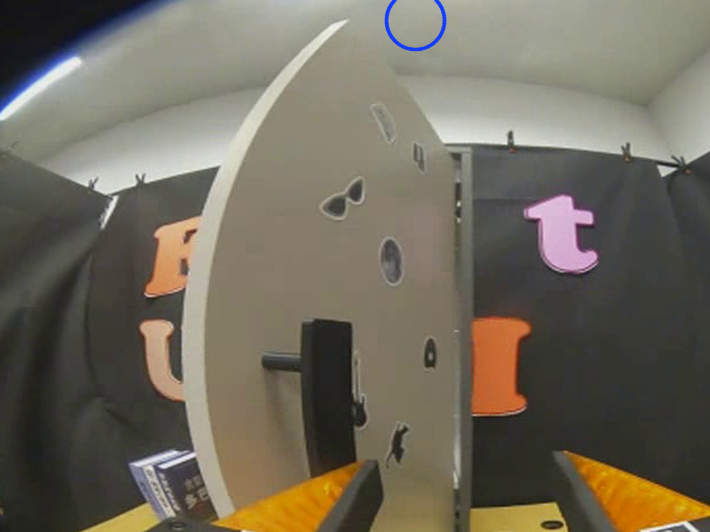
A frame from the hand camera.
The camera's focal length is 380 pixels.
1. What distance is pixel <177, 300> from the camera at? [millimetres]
Depth: 1091mm.
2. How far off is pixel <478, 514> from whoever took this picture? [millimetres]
That's 764mm.
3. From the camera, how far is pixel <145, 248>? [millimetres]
I'd estimate 1218mm.
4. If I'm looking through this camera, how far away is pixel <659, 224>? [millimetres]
The depth is 856mm.
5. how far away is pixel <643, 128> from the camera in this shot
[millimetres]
I'd say 1813mm.
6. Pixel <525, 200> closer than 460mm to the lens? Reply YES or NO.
NO
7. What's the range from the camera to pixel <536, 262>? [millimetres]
About 904mm from the camera.
